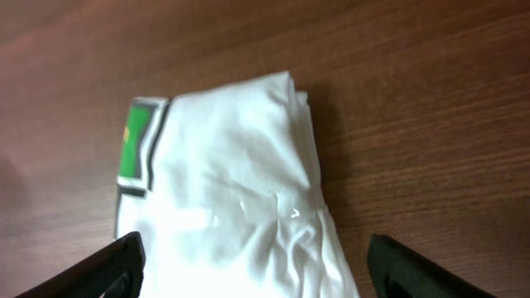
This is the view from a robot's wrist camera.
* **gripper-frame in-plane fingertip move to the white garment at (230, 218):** left by 1.9 centimetres and down by 3.4 centimetres
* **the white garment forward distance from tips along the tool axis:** 5.7 centimetres
